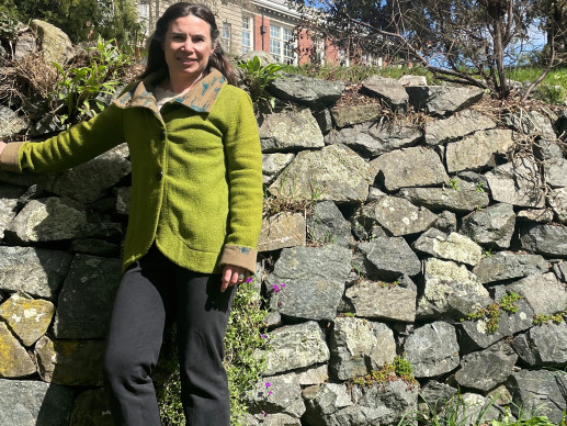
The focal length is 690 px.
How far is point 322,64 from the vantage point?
23.2 ft

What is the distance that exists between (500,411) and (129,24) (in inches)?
252

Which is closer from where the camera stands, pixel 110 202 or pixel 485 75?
pixel 110 202

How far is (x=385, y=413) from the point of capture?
390cm

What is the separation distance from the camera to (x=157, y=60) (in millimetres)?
3407

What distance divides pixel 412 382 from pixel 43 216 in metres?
2.18

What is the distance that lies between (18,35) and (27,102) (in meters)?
0.45

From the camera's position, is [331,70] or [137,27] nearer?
[331,70]

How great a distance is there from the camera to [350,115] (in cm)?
451

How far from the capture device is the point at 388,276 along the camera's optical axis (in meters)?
4.11

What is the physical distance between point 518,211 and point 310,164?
57.2 inches

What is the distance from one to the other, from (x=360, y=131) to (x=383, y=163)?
0.89 feet

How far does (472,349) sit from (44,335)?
2341 millimetres

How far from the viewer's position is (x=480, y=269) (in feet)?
13.9

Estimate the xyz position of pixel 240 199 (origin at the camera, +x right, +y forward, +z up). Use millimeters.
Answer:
(-187, 3184, 66)

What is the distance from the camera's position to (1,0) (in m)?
7.44

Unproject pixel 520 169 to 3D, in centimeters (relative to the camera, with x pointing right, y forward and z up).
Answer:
(163, 458, 29)

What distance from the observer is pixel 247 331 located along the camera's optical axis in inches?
143

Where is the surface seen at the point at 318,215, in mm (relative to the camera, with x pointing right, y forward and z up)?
(216, 4138, -14)

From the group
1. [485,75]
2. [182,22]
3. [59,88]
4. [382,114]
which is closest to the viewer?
[182,22]

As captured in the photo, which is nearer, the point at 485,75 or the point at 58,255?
the point at 58,255

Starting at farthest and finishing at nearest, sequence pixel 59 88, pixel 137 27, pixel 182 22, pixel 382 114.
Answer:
pixel 137 27 > pixel 382 114 > pixel 59 88 > pixel 182 22

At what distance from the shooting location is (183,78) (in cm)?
327
